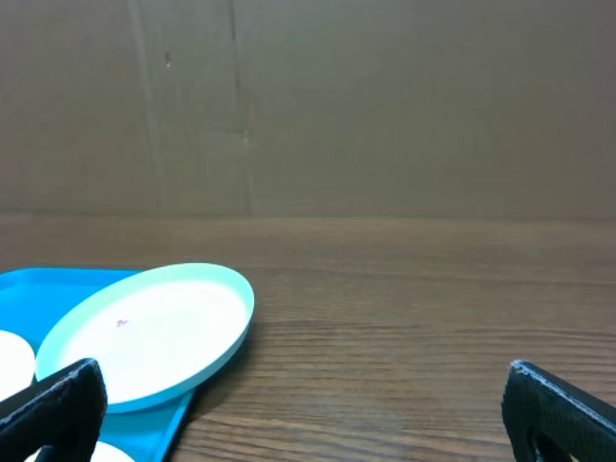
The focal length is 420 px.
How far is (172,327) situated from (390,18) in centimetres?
44.1

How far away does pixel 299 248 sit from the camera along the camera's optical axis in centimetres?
54.4

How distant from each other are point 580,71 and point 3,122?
831 mm

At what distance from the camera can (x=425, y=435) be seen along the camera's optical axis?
0.286 metres

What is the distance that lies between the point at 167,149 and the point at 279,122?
0.179 m

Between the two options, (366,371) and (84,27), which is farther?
(84,27)

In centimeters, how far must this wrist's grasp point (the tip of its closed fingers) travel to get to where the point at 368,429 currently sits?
22.8

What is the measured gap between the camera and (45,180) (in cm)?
67.9

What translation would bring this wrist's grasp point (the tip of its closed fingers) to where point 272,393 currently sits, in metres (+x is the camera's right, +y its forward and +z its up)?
(-0.026, 0.229, -0.092)

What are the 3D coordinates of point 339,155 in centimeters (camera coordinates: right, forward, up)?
(4.5, 59.5, 10.7)

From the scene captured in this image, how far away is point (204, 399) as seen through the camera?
321 mm

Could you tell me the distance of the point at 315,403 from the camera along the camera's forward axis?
314mm

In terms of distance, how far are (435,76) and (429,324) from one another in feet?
1.061

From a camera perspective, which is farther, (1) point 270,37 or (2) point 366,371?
(1) point 270,37

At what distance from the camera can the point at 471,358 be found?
35.0 cm

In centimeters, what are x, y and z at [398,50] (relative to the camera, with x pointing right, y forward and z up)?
(11.5, 52.9, 23.0)

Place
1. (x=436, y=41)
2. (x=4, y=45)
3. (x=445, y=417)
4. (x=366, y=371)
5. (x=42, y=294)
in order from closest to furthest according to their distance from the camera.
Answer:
(x=445, y=417) → (x=366, y=371) → (x=42, y=294) → (x=436, y=41) → (x=4, y=45)

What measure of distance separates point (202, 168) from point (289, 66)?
0.659 ft

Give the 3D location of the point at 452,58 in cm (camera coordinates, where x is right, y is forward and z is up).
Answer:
(18.2, 52.5, 21.8)

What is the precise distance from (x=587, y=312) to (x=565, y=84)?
0.959 feet

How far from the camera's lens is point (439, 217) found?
610 mm

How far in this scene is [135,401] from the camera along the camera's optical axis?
28.6 centimetres

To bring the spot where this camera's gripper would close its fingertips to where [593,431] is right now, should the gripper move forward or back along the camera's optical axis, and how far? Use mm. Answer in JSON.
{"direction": "back", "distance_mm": 28}

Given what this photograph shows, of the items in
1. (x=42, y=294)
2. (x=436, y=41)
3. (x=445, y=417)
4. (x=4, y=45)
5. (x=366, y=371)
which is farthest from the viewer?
(x=4, y=45)

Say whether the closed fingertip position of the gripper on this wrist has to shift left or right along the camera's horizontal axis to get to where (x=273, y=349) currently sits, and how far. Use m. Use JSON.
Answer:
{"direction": "left", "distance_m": 0.029}

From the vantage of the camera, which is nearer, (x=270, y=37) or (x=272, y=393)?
(x=272, y=393)

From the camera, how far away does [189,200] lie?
25.86 inches
